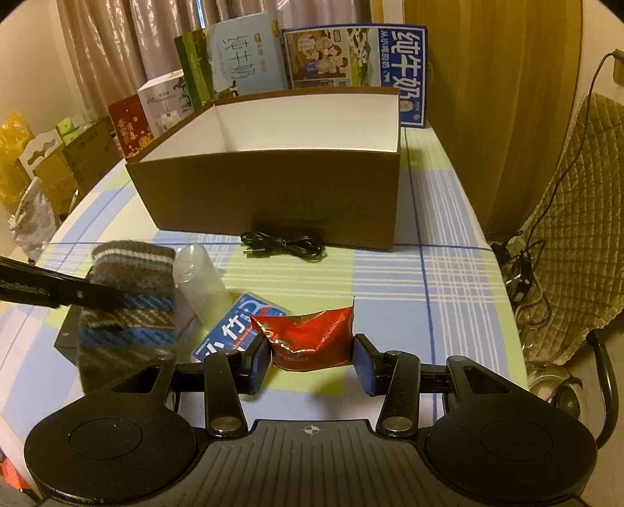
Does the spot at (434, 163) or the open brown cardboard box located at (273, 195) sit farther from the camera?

The spot at (434, 163).

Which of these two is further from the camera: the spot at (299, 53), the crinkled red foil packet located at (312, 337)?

The spot at (299, 53).

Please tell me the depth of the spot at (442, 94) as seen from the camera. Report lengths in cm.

54.7 centimeters.

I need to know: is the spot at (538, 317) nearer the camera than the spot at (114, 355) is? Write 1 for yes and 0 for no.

0

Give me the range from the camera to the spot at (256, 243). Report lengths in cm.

33.5 centimeters.

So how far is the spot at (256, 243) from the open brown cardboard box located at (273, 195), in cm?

6.5 centimeters.

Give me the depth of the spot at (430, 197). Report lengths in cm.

37.3 centimeters.

